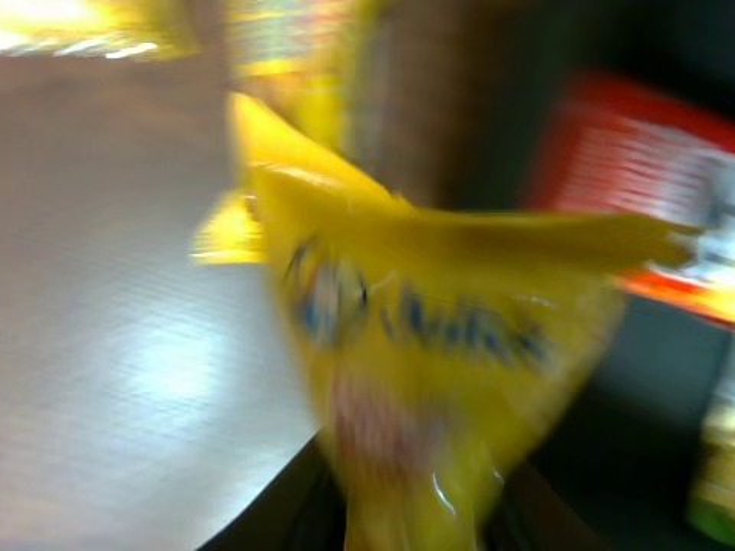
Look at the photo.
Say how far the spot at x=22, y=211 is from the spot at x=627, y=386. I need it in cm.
about 26.2 centimetres
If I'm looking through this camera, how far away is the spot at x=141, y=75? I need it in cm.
about 19.0 centimetres
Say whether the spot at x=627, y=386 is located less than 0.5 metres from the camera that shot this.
yes
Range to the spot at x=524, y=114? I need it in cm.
about 19.5 centimetres
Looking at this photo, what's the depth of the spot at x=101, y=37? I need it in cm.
about 17.2 centimetres
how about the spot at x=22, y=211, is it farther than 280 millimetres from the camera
no
